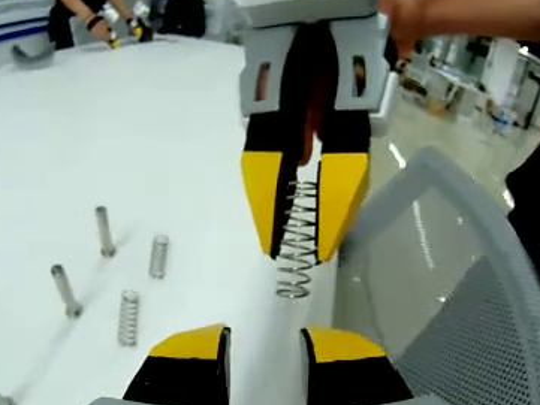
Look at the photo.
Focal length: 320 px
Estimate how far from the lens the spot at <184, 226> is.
Around 0.362 metres.
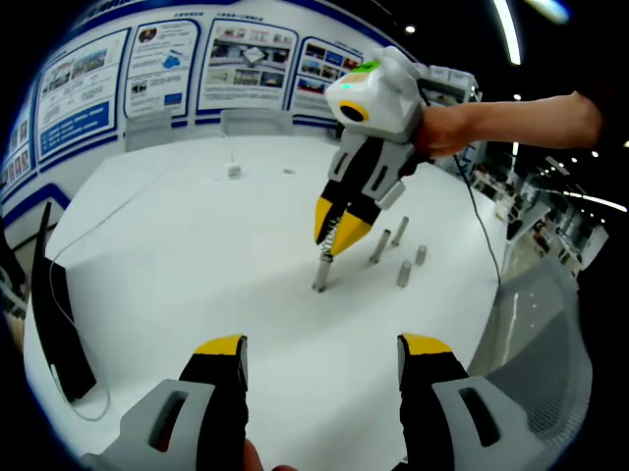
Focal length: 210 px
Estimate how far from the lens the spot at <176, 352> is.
Around 0.147 metres.
